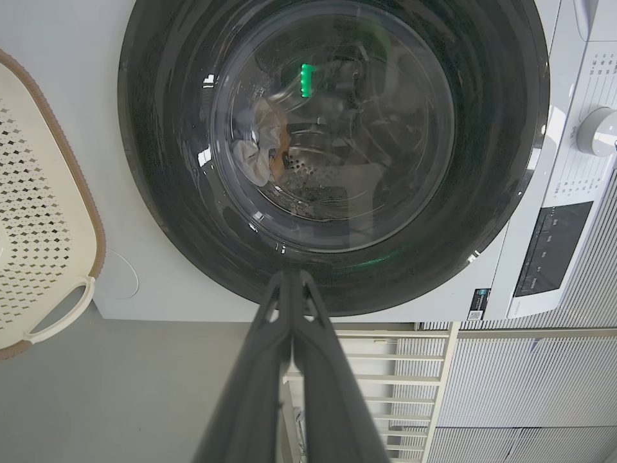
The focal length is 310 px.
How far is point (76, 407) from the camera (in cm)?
53.1
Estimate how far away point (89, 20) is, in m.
0.333
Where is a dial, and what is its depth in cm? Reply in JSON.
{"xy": [607, 123], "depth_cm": 31.8}
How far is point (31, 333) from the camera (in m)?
0.322
